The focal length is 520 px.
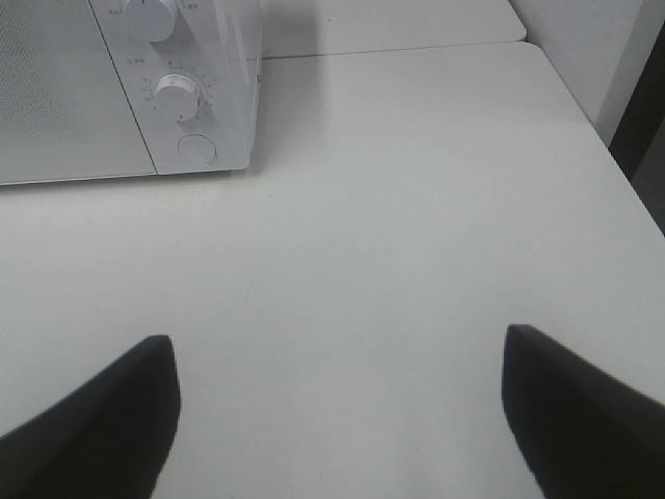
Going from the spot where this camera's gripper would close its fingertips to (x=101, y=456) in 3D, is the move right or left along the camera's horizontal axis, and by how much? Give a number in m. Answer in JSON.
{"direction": "left", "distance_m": 0.037}

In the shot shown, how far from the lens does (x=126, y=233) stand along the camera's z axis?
479 millimetres

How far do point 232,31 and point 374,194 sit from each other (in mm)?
196

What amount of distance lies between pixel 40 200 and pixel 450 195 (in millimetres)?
399

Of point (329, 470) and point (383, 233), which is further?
point (383, 233)

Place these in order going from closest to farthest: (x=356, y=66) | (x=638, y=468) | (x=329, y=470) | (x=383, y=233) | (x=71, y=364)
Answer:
(x=638, y=468), (x=329, y=470), (x=71, y=364), (x=383, y=233), (x=356, y=66)

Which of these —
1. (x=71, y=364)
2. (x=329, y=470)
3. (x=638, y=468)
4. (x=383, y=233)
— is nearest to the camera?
(x=638, y=468)

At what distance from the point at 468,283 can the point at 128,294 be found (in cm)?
28.3

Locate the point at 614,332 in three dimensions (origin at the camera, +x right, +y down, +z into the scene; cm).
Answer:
(21.7, 7.7, 40.4)

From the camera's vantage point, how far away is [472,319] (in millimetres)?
413

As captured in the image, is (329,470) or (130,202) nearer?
(329,470)

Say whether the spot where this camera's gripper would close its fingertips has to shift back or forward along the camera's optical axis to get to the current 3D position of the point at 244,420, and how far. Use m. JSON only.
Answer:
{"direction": "forward", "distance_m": 0.240}

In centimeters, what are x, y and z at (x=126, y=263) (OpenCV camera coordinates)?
(-18.0, 2.8, 45.5)

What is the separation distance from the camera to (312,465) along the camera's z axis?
34.0 cm

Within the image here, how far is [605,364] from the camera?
1.265 feet

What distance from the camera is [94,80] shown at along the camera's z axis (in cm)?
43.6

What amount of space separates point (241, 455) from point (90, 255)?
0.759ft

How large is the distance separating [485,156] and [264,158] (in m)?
0.233

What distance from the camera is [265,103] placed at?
0.615 metres

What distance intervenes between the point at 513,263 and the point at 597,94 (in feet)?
0.761

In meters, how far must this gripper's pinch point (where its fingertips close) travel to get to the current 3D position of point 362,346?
0.283

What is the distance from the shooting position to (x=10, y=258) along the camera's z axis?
46.3 cm

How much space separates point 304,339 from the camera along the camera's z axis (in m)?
0.403

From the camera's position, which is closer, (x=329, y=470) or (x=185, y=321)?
(x=329, y=470)

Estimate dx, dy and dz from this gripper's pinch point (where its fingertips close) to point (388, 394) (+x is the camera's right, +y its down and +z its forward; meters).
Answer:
(0.039, 0.085, 0.251)

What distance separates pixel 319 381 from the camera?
1.243ft

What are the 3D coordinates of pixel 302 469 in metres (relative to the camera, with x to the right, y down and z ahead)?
(-0.019, 0.154, 0.338)
